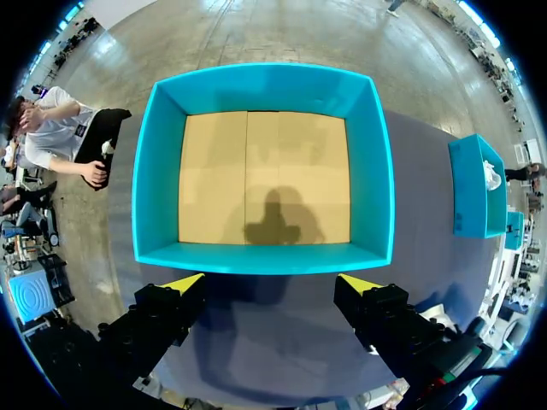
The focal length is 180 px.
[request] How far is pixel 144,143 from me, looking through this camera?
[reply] 8.4in
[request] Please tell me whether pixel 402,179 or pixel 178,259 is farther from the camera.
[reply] pixel 402,179
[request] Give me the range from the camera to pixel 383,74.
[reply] 34.8in
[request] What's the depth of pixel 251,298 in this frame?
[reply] 13.6in
